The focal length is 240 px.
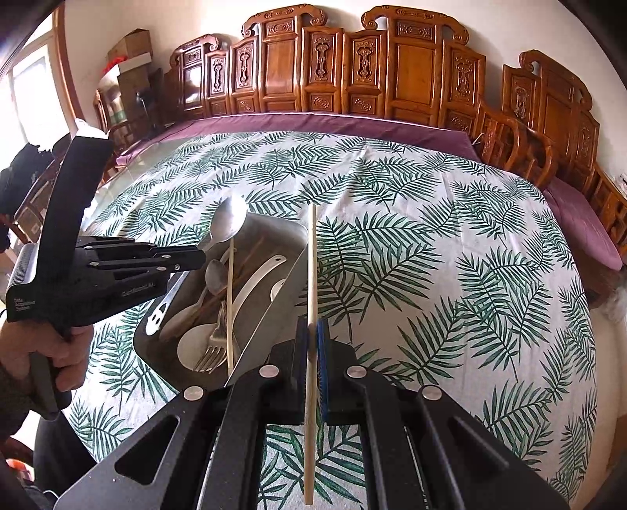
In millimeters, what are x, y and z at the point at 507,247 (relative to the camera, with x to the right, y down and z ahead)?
(313, -28, 292)

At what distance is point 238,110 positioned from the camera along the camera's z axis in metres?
1.224

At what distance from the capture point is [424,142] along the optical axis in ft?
2.535

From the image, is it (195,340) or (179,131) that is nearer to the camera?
(195,340)

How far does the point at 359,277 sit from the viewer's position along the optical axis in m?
0.282

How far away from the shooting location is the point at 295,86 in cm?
103.3

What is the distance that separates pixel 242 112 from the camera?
4.024ft

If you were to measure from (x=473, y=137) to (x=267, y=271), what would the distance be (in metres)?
1.140

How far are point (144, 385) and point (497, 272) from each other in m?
0.476

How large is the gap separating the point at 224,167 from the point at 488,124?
0.994m

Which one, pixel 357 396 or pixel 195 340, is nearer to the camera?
pixel 357 396

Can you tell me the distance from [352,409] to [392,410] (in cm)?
1.4

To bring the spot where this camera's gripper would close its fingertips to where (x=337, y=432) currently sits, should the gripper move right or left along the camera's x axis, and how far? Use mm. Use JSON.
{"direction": "right", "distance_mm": 22}

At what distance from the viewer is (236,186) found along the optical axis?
1.414 feet

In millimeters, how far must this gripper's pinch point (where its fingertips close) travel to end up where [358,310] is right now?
135

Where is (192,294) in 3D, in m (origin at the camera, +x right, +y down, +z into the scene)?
(-0.137, 0.033, 0.253)

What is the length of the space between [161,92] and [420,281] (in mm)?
2138

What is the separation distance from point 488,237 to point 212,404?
404 mm

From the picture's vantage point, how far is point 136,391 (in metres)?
0.197

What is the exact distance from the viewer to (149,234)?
36.9 cm

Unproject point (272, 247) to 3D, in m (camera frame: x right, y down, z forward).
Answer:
(-0.050, -0.022, 0.302)

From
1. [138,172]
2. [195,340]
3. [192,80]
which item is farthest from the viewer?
[192,80]

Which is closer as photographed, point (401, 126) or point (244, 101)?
point (401, 126)

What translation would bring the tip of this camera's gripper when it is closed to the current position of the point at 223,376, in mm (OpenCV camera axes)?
(-85, 68, 70)

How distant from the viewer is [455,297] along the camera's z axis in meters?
0.251

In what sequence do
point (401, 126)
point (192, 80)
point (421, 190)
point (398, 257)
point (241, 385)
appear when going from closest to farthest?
1. point (241, 385)
2. point (398, 257)
3. point (421, 190)
4. point (401, 126)
5. point (192, 80)

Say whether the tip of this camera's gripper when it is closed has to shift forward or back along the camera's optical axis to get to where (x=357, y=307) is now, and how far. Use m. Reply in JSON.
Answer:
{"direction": "forward", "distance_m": 0.127}
